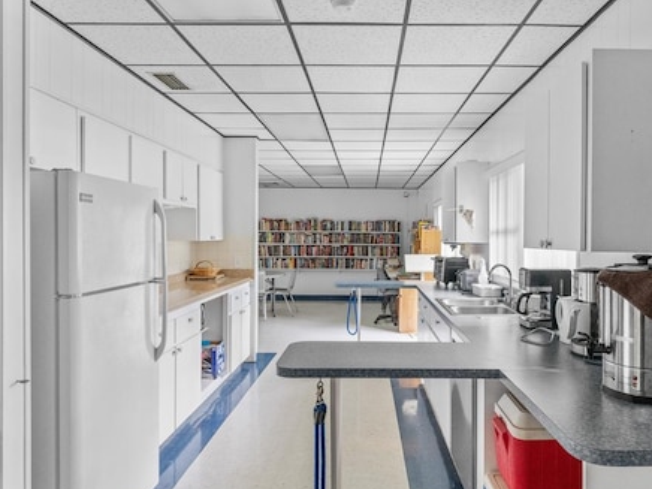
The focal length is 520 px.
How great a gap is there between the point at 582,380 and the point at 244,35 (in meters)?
2.44

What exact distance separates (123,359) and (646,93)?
8.44 feet

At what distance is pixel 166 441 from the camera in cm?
369

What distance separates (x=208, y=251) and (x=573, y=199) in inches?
177

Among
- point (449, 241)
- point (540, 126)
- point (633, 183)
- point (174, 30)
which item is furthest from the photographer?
point (449, 241)

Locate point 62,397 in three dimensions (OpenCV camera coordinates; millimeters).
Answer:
(-1082, 633, 2270)

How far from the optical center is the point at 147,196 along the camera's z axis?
2838mm

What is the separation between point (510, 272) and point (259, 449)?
2.27 meters

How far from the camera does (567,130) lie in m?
2.09

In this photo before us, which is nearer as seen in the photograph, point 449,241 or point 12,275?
point 12,275

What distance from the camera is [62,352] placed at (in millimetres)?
2264

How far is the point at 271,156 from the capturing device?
713 cm

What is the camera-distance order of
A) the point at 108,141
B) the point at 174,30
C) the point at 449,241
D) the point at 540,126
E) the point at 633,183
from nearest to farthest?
the point at 633,183 → the point at 540,126 → the point at 174,30 → the point at 108,141 → the point at 449,241

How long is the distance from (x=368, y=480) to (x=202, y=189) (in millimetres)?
3312

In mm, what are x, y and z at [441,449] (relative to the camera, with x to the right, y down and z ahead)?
(775, 1363, 3375)

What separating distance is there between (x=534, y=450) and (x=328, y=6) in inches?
85.3

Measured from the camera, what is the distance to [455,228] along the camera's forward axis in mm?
5296

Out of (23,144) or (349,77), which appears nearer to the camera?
(23,144)

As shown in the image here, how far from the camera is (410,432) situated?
3686 millimetres

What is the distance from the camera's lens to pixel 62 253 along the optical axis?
7.40 feet

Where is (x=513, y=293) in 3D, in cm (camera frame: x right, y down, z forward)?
(141, 37, 376)

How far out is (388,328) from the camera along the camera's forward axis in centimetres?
793

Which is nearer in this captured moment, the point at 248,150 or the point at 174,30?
the point at 174,30
